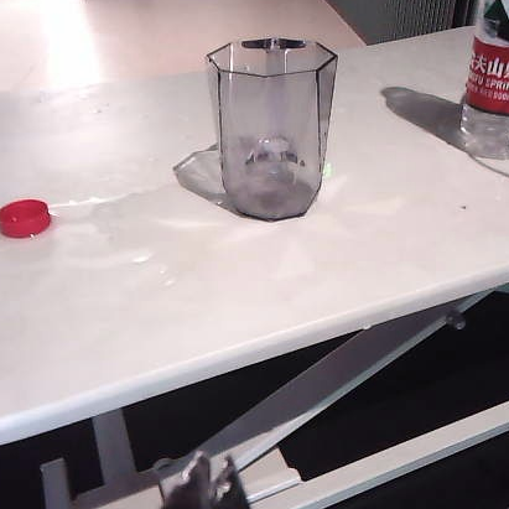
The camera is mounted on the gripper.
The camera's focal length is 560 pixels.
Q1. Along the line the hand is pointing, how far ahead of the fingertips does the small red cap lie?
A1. ~27.8 centimetres

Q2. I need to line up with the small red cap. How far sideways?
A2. Left by 15.7 centimetres

